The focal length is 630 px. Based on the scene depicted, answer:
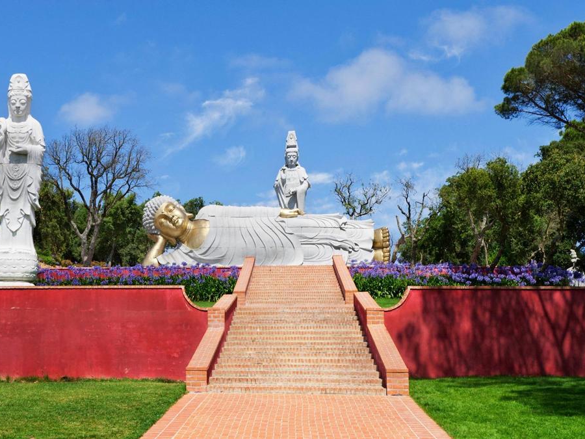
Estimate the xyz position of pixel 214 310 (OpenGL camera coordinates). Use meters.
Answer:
(-1.23, -1.43, -9.96)

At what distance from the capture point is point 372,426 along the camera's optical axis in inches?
260

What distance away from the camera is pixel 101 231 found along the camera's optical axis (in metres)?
36.0

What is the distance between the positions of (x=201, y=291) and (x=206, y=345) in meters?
4.30

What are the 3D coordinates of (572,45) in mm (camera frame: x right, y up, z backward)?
(7813, 4852, -17553)

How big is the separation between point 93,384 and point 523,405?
20.0 feet

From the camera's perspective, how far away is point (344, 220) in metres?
17.4

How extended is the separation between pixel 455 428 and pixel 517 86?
52.0 ft

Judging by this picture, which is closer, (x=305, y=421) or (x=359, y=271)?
(x=305, y=421)

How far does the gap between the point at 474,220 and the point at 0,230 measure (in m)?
20.2

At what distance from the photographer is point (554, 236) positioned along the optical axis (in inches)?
1044

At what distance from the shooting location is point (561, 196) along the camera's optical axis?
20638mm

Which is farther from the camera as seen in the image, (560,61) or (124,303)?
(560,61)

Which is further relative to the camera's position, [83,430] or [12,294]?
[12,294]

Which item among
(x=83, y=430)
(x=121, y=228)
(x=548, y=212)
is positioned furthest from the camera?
(x=121, y=228)

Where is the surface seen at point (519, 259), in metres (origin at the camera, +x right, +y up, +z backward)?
(11.00, -1.92, -30.52)

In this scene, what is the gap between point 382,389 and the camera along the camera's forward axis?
8.38 metres

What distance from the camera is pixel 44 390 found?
29.1 ft

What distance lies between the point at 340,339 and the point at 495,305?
8.45ft

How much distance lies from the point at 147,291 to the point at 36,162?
3.38m

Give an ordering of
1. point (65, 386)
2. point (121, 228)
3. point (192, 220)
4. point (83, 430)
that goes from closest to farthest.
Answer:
point (83, 430) < point (65, 386) < point (192, 220) < point (121, 228)

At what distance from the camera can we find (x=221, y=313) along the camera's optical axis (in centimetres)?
996

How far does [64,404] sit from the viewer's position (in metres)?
7.62
